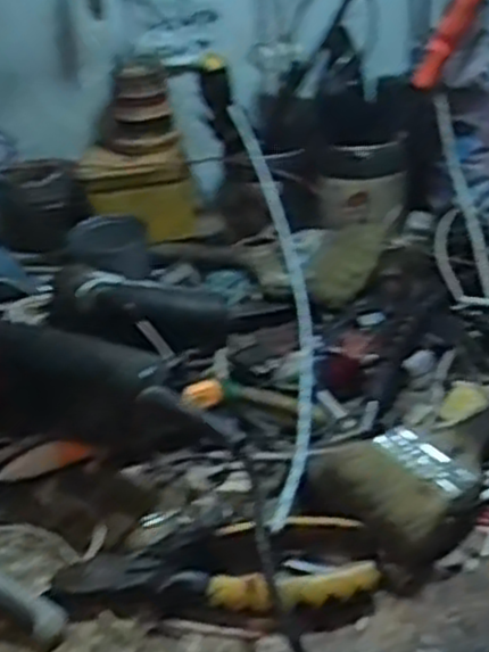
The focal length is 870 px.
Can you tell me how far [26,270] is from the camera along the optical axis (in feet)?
2.521

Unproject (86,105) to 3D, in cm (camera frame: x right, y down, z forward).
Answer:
(-14.2, -19.9, 78.3)

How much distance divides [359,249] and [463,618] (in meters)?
0.338

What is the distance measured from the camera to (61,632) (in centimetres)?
42.2

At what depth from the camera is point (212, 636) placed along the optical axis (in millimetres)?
418

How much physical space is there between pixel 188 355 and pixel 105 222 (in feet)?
0.552

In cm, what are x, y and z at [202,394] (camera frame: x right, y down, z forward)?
(-2.6, 4.3, 54.8)

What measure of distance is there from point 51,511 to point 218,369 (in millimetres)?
161

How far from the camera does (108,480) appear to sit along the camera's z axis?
0.531m

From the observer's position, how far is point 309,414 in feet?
1.758

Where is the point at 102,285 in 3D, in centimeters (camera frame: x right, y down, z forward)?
(-10.0, -2.9, 61.9)

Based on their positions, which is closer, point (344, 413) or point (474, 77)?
point (344, 413)

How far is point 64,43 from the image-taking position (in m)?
0.757

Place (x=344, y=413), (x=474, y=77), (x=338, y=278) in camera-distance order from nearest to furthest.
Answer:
(x=344, y=413) → (x=338, y=278) → (x=474, y=77)

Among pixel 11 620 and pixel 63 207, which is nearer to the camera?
pixel 11 620

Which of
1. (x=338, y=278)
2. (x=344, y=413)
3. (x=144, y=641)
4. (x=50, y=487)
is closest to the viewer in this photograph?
(x=144, y=641)

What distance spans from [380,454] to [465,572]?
74 millimetres

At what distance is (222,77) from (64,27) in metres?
0.155

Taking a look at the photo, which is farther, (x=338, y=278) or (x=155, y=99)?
(x=155, y=99)

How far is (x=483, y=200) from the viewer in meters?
0.763

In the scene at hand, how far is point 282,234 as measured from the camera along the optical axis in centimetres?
69.9

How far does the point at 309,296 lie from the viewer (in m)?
0.657

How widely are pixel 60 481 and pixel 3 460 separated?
3.8cm
